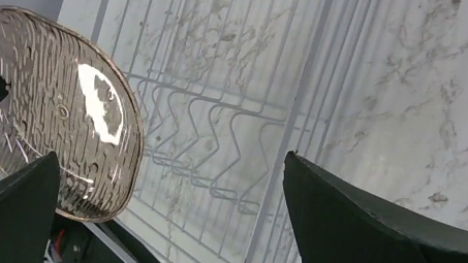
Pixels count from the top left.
Would a 20 cm advance of the TCP along its approach vector fall short of the plate @ [51, 112]?
[A] Yes
[B] No
Answer: [B] No
Could you tell me how far to the left or right the plate @ [51, 112] is from the fingers?
[A] left by 8.6 cm
[B] right by 8.6 cm
Answer: [A] left by 8.6 cm
